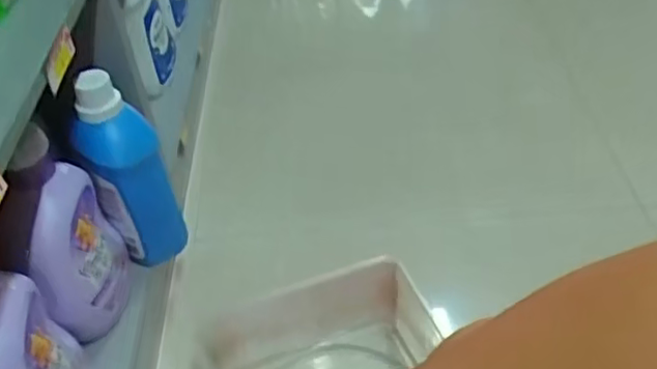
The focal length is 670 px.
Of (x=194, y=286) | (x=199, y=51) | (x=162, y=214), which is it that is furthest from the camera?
(x=199, y=51)

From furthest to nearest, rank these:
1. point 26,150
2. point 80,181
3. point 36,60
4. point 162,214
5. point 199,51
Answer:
point 199,51
point 162,214
point 80,181
point 26,150
point 36,60

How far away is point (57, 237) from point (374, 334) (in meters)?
0.47

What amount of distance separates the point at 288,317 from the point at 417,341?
19.2 centimetres

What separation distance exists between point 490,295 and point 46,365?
0.86 m

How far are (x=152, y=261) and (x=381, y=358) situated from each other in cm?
38.2

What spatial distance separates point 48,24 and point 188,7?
34.58 inches

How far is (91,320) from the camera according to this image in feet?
2.88

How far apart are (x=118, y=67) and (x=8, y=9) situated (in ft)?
0.72

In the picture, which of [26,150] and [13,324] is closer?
[13,324]

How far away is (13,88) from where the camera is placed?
2.183 feet

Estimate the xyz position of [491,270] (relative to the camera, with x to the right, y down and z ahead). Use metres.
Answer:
(0.315, 0.165, 1.290)

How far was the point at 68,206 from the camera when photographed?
85.3cm

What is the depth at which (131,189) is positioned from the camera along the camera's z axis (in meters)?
0.95

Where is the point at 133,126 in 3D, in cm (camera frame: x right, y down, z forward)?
(-27.0, -8.0, 92.4)

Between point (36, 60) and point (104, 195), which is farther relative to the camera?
point (104, 195)

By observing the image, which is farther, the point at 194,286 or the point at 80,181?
the point at 194,286

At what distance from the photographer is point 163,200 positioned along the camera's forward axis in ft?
3.26

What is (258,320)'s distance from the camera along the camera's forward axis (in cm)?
94.1

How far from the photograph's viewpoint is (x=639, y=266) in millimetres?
314

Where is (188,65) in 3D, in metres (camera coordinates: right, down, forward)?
(-0.306, -0.259, 1.459)

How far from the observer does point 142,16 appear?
51.13 inches

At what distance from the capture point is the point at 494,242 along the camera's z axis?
4.183 feet
